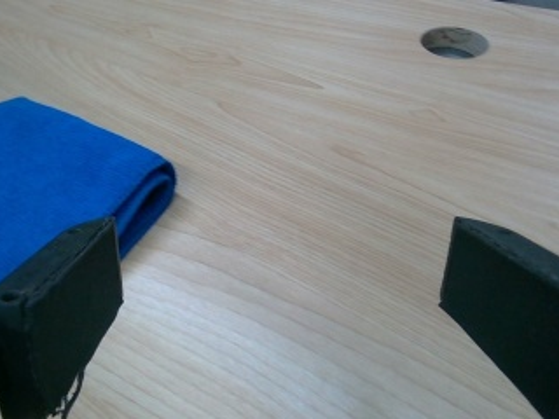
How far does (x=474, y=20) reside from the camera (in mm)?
331

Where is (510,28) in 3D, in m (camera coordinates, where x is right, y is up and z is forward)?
(0.185, 0.145, 0.319)

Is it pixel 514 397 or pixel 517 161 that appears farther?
pixel 517 161

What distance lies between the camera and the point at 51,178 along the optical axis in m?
0.20

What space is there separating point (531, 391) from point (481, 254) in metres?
0.03

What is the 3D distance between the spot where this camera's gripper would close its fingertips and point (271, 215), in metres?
0.09

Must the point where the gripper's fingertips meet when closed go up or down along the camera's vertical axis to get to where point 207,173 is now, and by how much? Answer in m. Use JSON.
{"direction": "up", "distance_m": 0.028}

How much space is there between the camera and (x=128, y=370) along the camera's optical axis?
0.505 ft

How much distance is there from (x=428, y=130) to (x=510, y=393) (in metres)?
0.15

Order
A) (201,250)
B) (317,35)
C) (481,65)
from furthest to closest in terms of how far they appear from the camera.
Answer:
(317,35)
(481,65)
(201,250)

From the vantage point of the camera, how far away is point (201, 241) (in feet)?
0.64

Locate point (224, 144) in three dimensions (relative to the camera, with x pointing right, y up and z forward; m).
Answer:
(-0.035, 0.042, 0.241)

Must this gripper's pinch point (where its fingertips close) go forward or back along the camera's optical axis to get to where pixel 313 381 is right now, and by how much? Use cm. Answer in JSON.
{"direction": "forward", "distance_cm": 3.9}

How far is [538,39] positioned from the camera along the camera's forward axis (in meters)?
0.31

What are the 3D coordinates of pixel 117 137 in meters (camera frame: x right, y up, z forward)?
(-0.091, 0.041, 0.207)

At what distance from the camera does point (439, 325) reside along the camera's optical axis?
0.545 ft

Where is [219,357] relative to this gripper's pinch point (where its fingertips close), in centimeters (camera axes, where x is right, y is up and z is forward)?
(-2.5, -5.6, 4.5)

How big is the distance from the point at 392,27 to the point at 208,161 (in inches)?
8.27

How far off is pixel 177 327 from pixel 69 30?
0.33 meters

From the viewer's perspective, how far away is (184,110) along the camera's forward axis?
0.864 ft

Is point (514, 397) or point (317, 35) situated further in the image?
point (317, 35)

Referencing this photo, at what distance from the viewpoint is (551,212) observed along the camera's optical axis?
203mm

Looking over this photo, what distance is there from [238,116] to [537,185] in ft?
0.59

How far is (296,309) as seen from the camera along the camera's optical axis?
0.17 meters

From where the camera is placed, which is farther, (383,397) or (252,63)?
(252,63)

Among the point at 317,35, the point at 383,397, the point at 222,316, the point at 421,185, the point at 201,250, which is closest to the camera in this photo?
the point at 383,397

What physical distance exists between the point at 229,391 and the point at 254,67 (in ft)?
0.77
